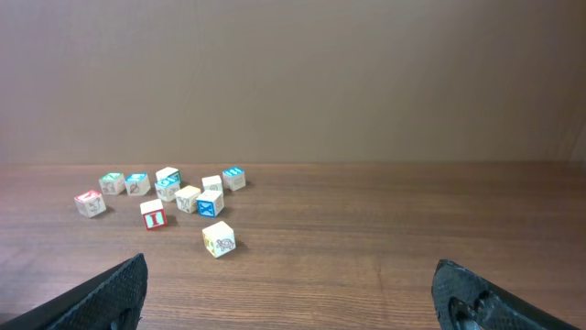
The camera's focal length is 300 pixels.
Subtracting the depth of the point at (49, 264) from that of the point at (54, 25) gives 7.1 in.
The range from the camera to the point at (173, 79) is 23.1 in.
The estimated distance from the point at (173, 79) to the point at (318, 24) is 11.8 in.
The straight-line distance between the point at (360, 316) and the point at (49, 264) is 15.2 in.
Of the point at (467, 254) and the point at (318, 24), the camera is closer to the point at (467, 254).
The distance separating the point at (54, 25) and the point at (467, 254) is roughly 31.0 in.
